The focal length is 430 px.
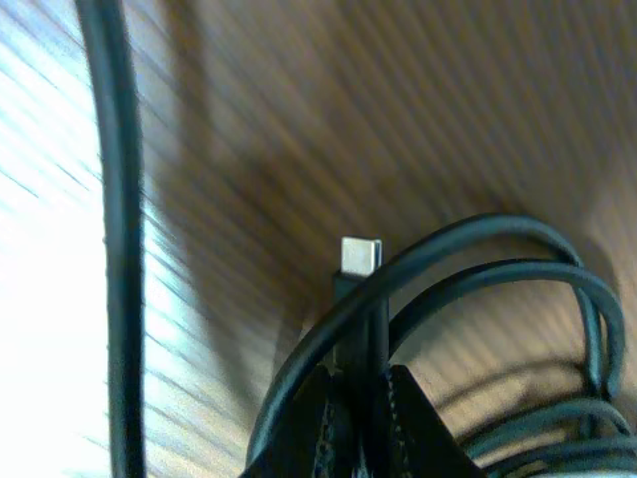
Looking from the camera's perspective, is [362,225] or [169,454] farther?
[169,454]

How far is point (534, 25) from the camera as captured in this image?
7.1 centimetres

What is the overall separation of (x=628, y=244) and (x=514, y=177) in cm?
4.3

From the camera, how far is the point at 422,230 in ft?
0.287

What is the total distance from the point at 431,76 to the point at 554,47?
24 mm

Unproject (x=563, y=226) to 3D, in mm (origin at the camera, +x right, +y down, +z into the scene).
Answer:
(56, -3, 94)

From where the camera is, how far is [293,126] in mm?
73

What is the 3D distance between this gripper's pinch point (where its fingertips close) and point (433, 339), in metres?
0.023

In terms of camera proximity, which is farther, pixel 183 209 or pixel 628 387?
pixel 628 387

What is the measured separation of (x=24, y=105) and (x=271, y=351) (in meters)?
0.062

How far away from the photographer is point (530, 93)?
0.077 m

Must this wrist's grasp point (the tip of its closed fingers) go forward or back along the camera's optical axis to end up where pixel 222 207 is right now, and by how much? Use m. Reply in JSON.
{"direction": "back", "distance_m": 0.017}

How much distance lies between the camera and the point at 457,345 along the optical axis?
105 mm

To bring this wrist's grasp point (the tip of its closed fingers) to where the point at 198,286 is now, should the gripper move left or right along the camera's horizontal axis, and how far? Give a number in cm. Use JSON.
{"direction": "left", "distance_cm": 3.1}

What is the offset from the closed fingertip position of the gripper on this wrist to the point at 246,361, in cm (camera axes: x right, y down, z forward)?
(-2.4, -0.7, 0.1)

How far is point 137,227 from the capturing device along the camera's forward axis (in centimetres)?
7.7

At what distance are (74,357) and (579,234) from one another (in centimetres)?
11.1

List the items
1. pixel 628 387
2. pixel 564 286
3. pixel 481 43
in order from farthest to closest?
1. pixel 628 387
2. pixel 564 286
3. pixel 481 43

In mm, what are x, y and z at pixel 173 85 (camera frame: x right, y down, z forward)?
(-22, -23, 68)

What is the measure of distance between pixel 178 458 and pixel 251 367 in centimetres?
3.2

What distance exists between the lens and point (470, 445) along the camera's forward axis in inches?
4.87

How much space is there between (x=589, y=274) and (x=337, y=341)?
0.062 meters

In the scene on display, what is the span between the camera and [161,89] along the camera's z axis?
0.067 meters

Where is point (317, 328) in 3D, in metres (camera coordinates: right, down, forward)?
(0.000, 0.018, 0.086)

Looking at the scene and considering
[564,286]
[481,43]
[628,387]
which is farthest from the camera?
[628,387]

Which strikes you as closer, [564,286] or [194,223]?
[194,223]

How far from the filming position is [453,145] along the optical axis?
0.080 metres
